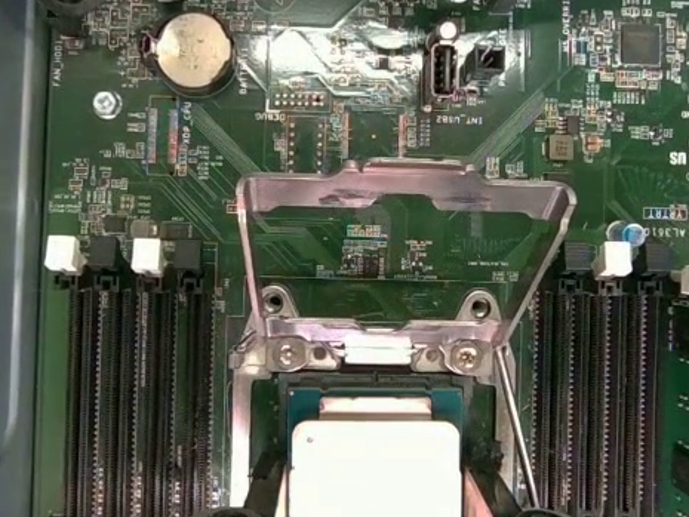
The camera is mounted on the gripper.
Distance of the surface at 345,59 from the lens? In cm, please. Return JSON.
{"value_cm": 16.0}
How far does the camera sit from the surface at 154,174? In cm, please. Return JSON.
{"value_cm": 15.9}
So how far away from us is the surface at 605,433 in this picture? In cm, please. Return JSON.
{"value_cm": 16.1}
